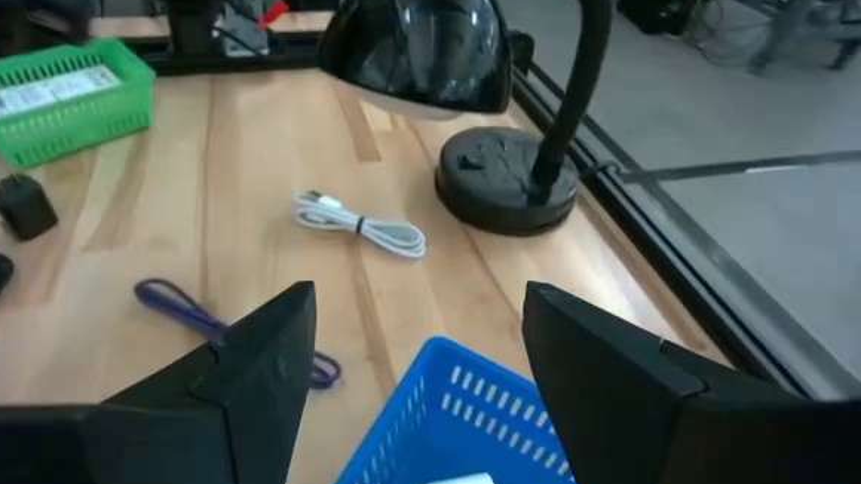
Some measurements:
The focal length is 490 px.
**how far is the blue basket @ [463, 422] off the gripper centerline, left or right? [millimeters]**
right 36 mm

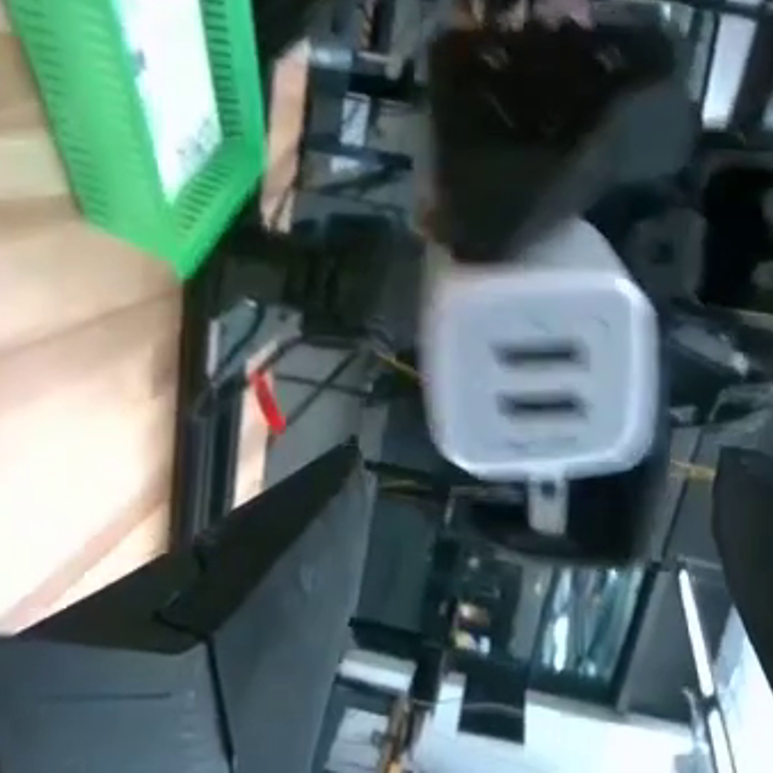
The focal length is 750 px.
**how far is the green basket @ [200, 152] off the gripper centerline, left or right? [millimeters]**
left 165 mm

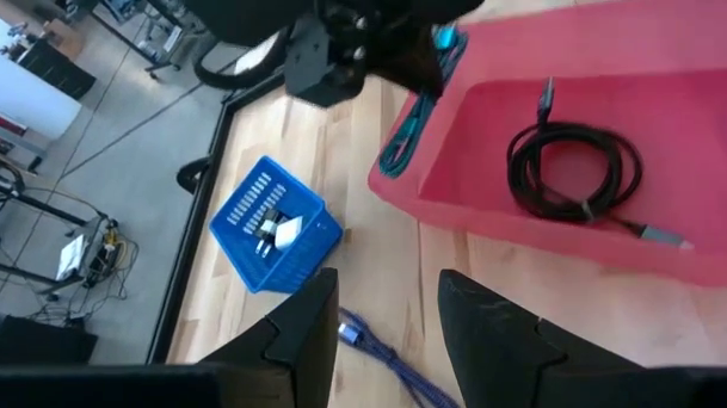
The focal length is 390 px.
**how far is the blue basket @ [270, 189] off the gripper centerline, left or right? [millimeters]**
left 118 mm

